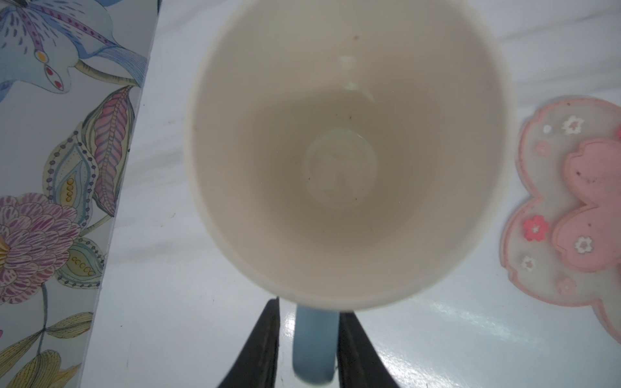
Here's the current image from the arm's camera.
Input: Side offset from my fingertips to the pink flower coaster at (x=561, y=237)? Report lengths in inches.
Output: Something like 6.2 in right.
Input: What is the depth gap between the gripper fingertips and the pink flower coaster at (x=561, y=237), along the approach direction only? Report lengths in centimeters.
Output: Estimated 4.6 cm.
